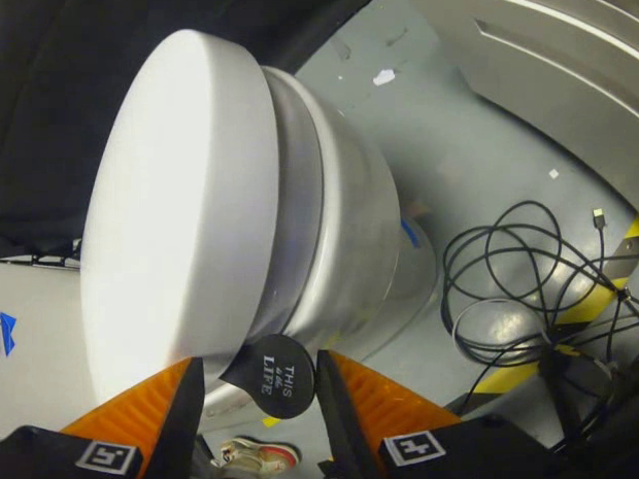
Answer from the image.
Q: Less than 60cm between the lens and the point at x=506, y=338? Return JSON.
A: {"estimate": true}
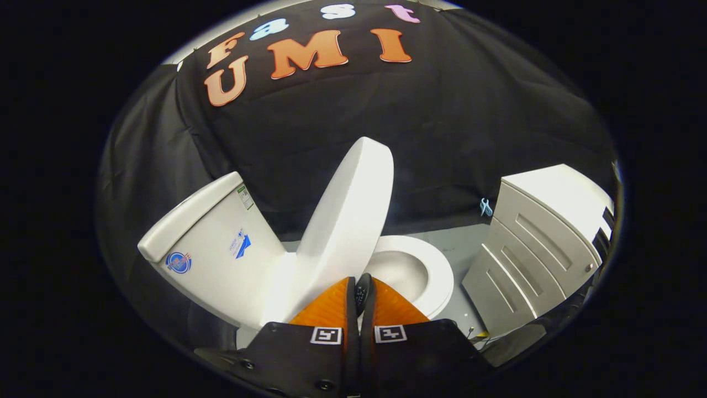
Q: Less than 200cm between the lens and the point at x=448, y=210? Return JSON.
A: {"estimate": true}
